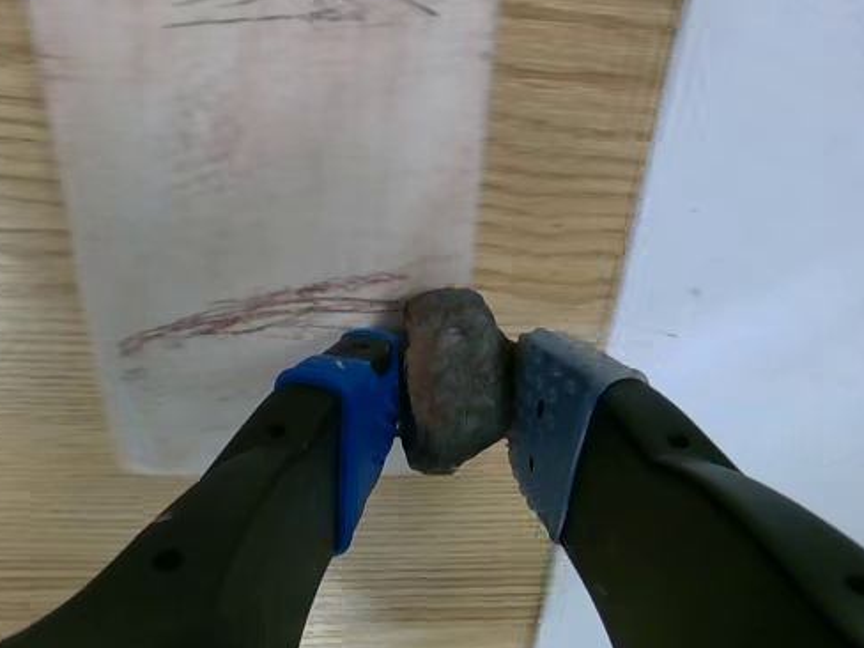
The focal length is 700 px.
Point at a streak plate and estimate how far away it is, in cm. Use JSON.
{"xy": [266, 147], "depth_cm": 9.9}
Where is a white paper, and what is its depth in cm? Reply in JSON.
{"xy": [795, 181], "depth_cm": 11.9}
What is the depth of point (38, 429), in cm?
13.4
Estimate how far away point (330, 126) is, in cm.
9.8
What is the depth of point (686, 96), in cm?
11.1
